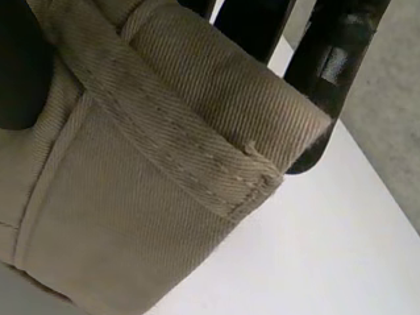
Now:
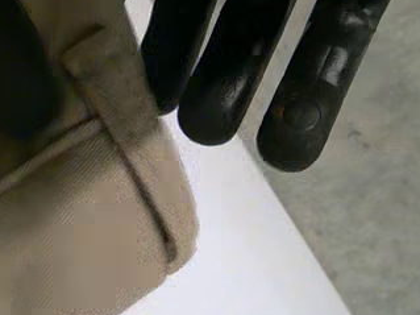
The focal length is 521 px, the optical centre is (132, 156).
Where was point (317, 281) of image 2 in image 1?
out of view
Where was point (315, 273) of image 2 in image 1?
out of view
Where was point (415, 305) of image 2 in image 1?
out of view
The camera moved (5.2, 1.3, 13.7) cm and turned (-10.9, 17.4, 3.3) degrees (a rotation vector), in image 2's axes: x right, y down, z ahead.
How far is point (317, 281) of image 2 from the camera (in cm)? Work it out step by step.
Match in image 1: out of view, so can't triangulate
Depth: about 56.0 cm
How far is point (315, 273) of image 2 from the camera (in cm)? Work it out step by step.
Match in image 1: out of view, so can't triangulate
Depth: about 56.6 cm
